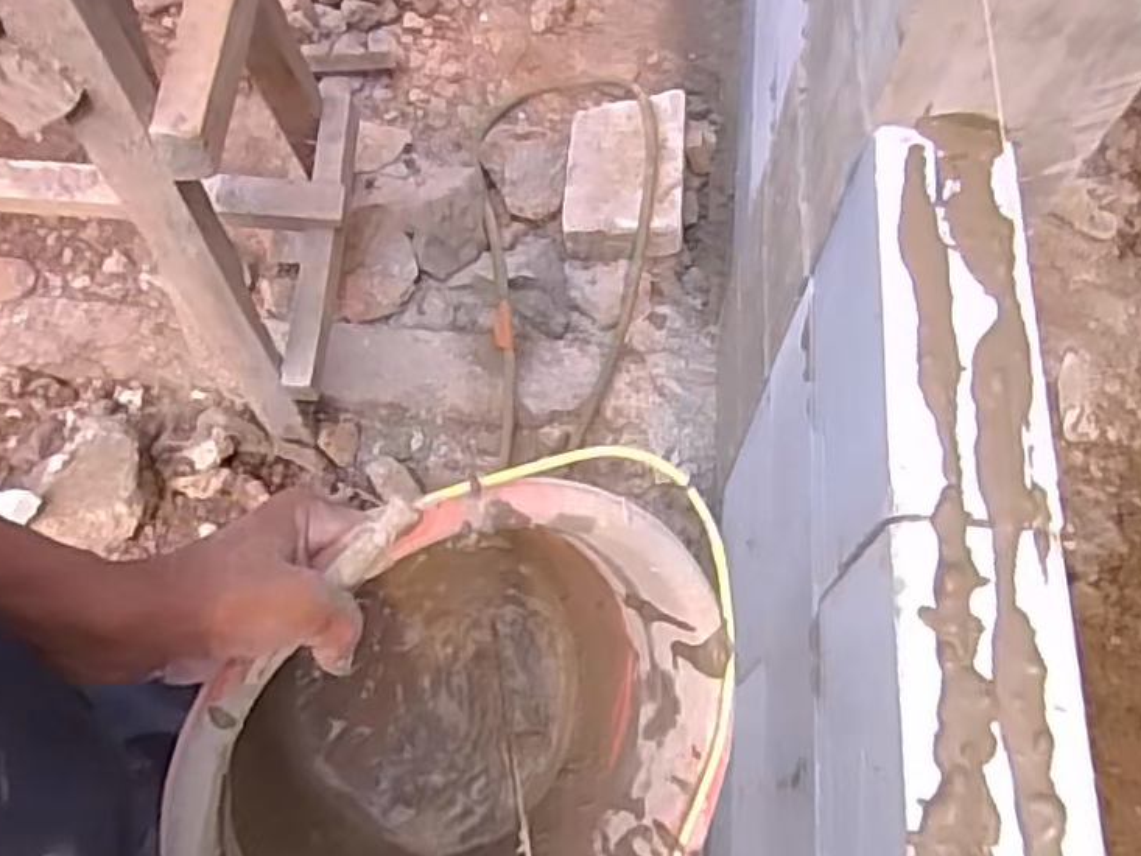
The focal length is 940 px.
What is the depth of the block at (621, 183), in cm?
162.6
